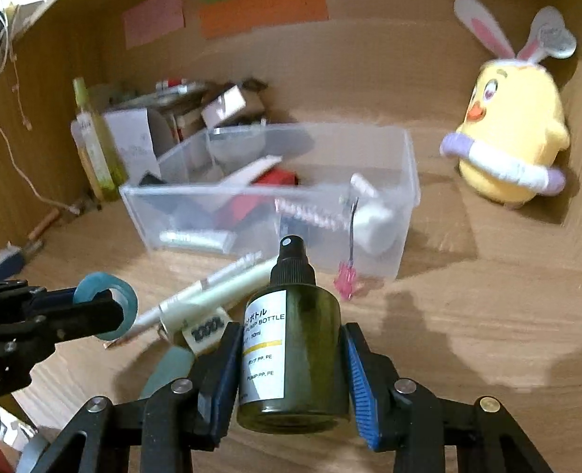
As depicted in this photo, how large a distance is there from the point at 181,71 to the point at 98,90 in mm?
185

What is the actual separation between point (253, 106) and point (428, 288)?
0.348m

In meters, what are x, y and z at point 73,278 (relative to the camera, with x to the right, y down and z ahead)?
(-0.258, 0.044, 0.270)

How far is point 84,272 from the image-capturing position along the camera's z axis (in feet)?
0.904

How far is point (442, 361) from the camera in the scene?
155 millimetres

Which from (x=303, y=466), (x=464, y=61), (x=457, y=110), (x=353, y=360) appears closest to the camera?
(x=353, y=360)

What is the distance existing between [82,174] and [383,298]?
1.911ft

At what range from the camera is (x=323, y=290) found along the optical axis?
0.365ft

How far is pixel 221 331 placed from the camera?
177 mm

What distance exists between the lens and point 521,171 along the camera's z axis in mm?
207

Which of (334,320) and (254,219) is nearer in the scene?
(334,320)

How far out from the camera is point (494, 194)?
0.269 m

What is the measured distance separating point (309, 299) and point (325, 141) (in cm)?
25.6

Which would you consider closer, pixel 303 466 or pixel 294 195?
pixel 303 466

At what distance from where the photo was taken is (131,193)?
241 millimetres

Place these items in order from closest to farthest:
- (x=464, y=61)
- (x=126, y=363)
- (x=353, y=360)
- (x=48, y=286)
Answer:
(x=353, y=360) < (x=126, y=363) < (x=48, y=286) < (x=464, y=61)

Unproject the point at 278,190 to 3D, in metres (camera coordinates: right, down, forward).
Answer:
(-0.009, -0.031, 0.197)

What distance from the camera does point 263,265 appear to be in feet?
0.733

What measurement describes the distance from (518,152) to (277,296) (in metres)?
0.279

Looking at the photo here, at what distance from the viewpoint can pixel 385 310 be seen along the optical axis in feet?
0.643

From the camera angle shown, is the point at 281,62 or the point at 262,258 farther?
the point at 281,62

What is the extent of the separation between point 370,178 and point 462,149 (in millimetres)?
116

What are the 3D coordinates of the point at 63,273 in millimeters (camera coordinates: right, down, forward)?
(-284, 40, 280)
